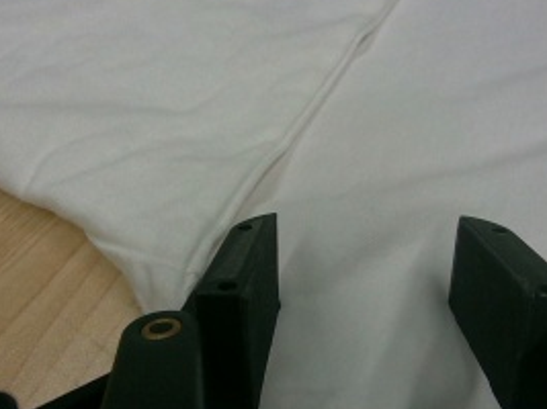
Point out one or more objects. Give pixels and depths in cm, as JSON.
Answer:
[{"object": "shirt", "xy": [521, 101], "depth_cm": 14.1}]

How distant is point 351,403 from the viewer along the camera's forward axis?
0.318 feet

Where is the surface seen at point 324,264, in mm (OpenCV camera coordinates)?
(14, 16, 117)

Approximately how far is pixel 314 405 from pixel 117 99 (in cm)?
11.5

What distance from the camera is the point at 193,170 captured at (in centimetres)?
13.9

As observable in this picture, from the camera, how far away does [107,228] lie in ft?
0.429

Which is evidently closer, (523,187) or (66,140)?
(523,187)

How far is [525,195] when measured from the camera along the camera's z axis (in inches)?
4.78

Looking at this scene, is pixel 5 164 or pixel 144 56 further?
pixel 144 56

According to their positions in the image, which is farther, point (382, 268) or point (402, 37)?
point (402, 37)

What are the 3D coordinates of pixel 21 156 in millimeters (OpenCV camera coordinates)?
(-77, -15, 146)

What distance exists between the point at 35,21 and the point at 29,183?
7.6cm

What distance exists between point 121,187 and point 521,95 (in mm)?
133

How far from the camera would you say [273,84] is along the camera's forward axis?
5.94 inches

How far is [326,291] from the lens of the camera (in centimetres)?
11.3

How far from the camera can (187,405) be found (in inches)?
1.99

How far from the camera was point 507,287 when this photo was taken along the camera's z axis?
69mm

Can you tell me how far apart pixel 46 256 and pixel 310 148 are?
0.265ft
